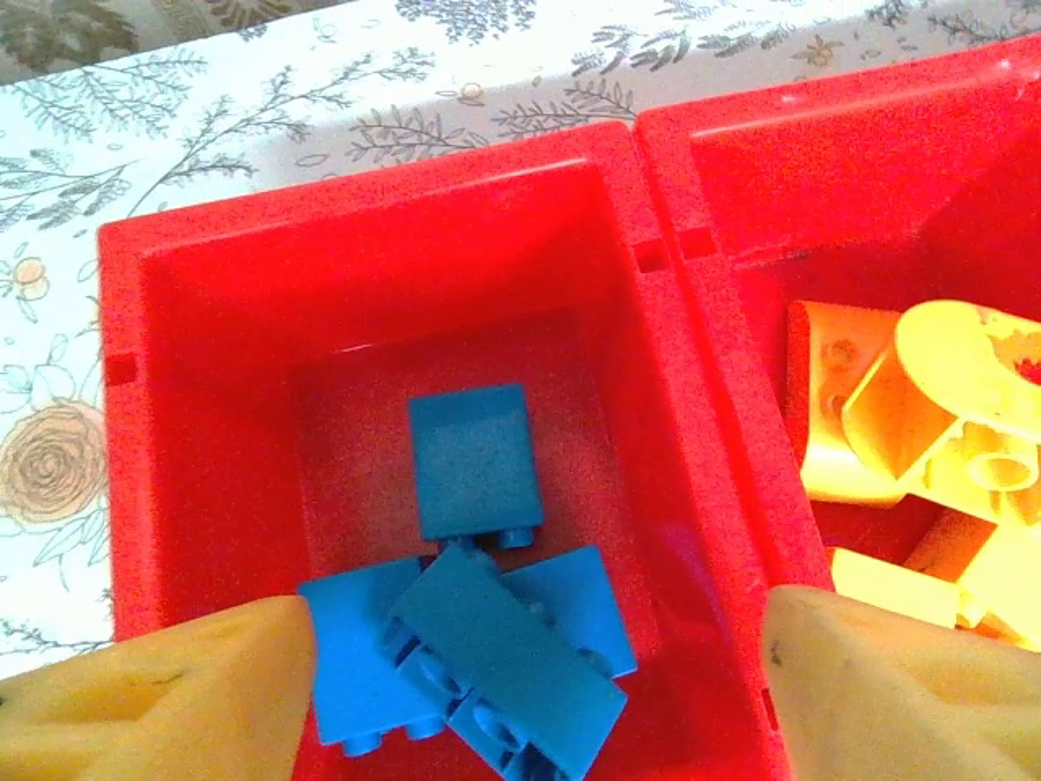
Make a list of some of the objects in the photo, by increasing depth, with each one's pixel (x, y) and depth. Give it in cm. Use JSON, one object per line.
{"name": "yellow toy block", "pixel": [939, 402], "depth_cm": 13.6}
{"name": "blue toy block", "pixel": [506, 682], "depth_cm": 14.3}
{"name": "blue toy block", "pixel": [360, 695], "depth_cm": 15.3}
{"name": "yellow toy block", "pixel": [996, 570], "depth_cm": 15.6}
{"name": "yellow toy block", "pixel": [890, 586], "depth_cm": 15.6}
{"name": "blue toy block", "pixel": [573, 588], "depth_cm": 15.8}
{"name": "blue toy block", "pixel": [474, 461], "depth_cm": 16.6}
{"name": "red plastic bin", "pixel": [898, 187], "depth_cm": 18.1}
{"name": "red plastic bin", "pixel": [265, 353], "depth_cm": 18.8}

